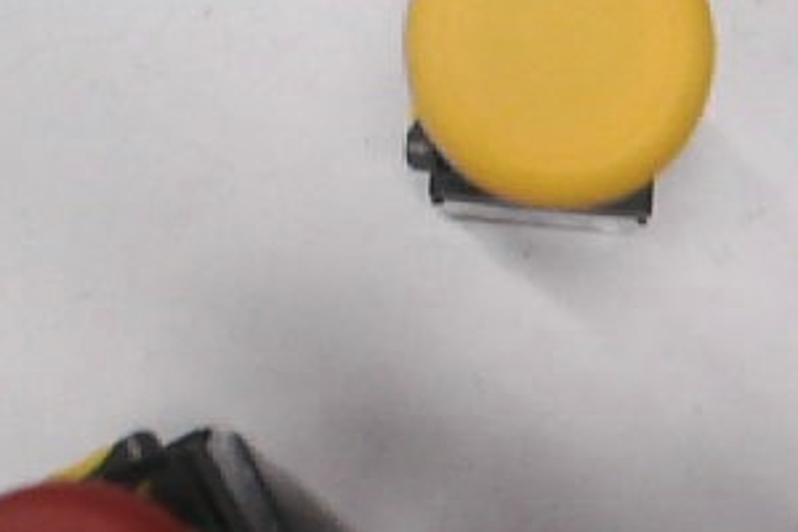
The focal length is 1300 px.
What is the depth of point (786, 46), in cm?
23.7
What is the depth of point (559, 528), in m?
0.23
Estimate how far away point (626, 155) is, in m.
0.16
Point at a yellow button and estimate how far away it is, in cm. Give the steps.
Pixel: (559, 43)
Endpoints: (408, 47), (714, 47)
Span in pixels = 714 - 408 = 306 px
True span: about 3.8 cm
Depth = focal length * true span / span in pixels = 1300 * 3.8 / 306 = 16.1 cm
